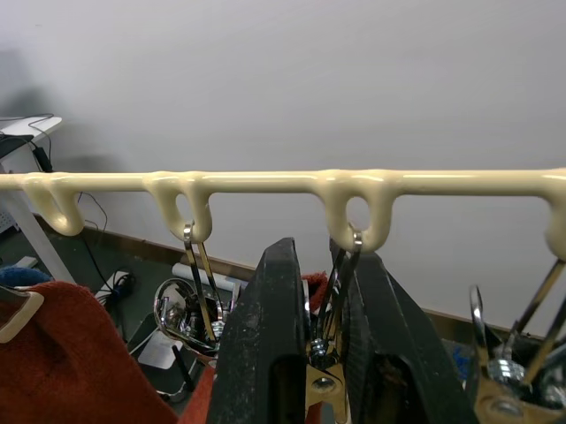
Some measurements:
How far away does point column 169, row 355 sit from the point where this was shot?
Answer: 95 centimetres
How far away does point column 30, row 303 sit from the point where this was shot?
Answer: 13 centimetres
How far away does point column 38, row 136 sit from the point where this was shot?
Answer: 84 centimetres
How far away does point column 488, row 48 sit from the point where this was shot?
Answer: 54 centimetres
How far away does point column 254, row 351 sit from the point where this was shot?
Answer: 6 centimetres
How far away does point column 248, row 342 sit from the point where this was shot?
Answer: 6 centimetres
